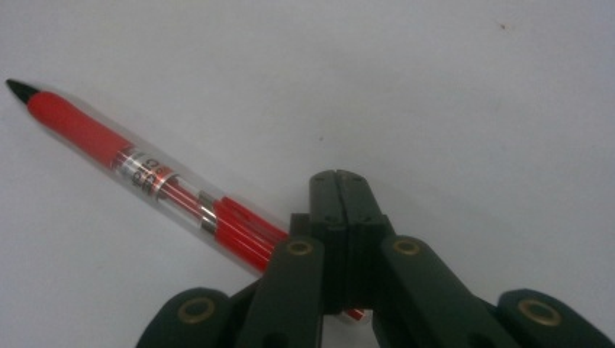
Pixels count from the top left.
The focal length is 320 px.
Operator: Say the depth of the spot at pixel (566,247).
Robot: 11.6 centimeters
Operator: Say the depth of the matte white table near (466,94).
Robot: 13.3 centimeters
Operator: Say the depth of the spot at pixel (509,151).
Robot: 12.6 centimeters
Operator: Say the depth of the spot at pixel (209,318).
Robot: 5.5 centimeters
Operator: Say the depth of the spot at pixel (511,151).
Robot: 12.6 centimeters
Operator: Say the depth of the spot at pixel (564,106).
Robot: 13.4 centimeters
